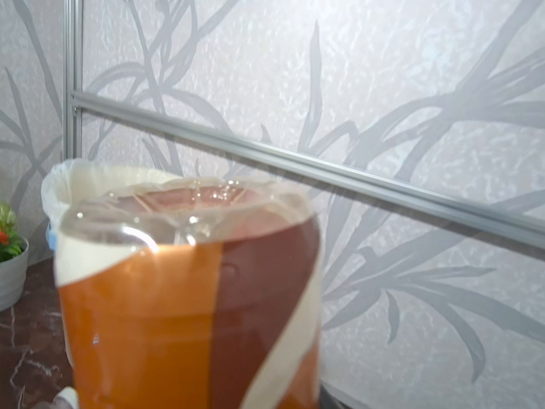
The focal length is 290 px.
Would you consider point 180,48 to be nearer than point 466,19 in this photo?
No

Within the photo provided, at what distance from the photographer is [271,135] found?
0.564 meters

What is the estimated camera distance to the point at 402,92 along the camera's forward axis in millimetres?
496

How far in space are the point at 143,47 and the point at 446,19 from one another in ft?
1.758

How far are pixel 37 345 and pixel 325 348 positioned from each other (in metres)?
0.560

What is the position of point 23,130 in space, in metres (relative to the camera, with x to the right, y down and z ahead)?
(-0.588, -0.166, 0.577)

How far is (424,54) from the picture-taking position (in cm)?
47.9

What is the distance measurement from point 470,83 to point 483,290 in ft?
0.947

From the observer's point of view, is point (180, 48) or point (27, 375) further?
point (180, 48)

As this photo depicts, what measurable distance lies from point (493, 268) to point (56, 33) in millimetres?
954

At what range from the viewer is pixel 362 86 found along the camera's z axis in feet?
1.668

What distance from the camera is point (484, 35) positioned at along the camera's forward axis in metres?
0.459

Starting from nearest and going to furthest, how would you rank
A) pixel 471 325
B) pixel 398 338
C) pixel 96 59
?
pixel 471 325
pixel 398 338
pixel 96 59

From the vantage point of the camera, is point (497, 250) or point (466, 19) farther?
point (497, 250)

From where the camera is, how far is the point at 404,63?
0.488 meters

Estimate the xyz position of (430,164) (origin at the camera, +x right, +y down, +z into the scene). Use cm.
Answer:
(23.0, -5.6, 50.6)

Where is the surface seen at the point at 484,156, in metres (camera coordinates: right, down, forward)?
(0.287, -0.062, 0.487)

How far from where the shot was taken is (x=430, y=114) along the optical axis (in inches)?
19.43

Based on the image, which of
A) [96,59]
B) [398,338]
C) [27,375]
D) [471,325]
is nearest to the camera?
[27,375]

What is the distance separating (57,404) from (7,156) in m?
0.536

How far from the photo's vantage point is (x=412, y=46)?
1.578ft

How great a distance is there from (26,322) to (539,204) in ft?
2.822

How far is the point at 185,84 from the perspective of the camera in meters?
0.591
